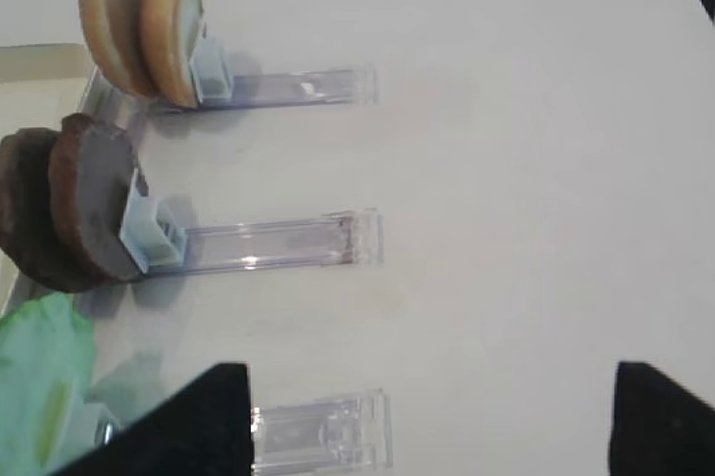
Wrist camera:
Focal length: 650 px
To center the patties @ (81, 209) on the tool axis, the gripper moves 0.168 m to the left and 0.022 m down.
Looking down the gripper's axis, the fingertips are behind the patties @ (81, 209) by 0.203 m.
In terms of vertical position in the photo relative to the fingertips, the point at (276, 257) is further up.
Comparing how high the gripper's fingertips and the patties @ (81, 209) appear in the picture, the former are lower.
